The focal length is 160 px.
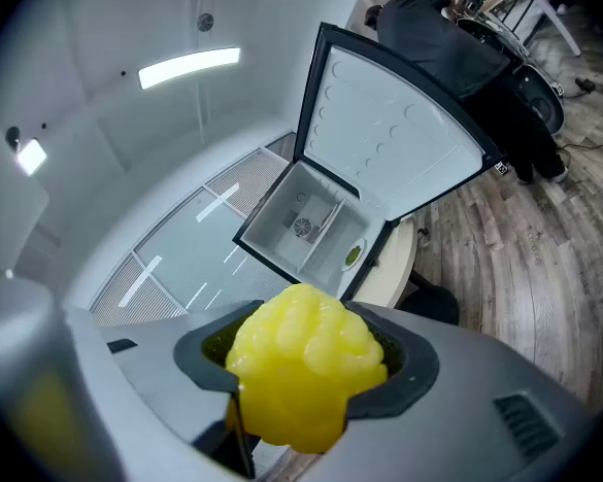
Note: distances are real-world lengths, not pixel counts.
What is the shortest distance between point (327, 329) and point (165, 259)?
6.193 feet

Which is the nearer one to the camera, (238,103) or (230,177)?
(230,177)

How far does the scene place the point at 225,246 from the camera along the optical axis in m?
1.53

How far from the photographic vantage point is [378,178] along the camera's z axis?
0.41 meters

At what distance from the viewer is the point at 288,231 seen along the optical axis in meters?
0.76

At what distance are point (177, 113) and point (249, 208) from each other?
73.04 inches

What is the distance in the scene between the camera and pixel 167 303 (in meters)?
1.17

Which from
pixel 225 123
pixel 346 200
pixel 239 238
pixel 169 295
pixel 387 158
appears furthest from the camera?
pixel 225 123

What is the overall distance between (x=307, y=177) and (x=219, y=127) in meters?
2.69

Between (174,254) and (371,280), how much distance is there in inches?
69.77

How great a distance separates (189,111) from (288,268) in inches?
109.70

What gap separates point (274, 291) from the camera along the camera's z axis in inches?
58.58

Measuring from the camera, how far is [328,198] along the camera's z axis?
695mm

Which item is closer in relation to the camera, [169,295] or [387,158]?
[387,158]

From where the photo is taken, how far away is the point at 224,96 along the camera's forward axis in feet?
6.13

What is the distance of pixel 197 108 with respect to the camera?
1.53m

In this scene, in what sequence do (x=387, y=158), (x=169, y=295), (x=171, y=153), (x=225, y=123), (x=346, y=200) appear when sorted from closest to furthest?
(x=387, y=158), (x=346, y=200), (x=169, y=295), (x=171, y=153), (x=225, y=123)

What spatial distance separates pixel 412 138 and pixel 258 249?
55.6cm

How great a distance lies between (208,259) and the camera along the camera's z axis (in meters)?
1.45

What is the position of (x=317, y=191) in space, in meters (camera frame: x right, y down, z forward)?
(0.076, -0.229, 0.687)

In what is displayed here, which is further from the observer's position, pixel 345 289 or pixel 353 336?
pixel 345 289

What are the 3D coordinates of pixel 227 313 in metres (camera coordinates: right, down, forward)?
(-0.044, 0.043, 0.084)

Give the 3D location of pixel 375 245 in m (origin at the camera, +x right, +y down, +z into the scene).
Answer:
(0.278, 0.020, 0.552)
